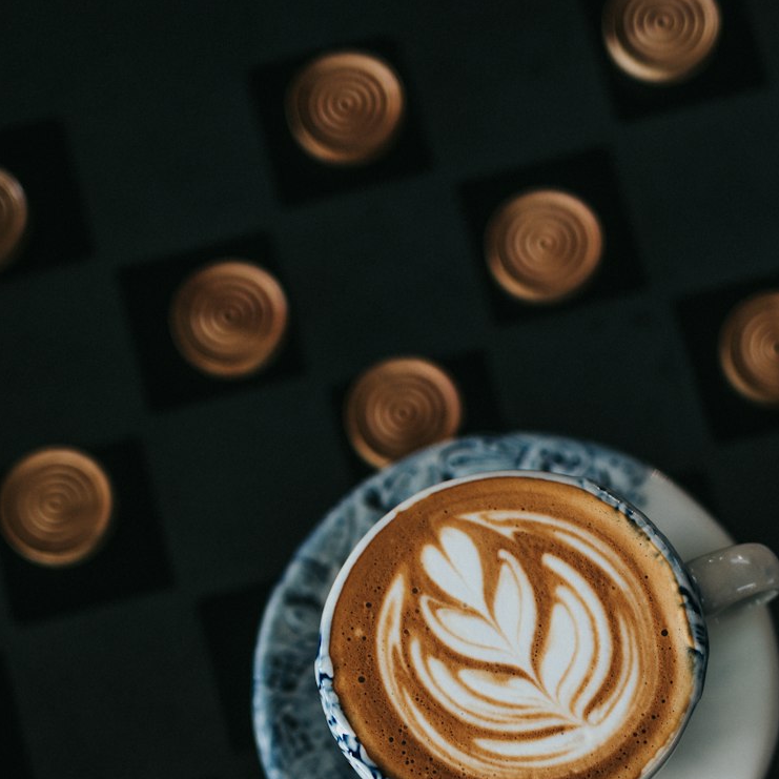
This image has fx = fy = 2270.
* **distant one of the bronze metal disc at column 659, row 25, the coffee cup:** the bronze metal disc
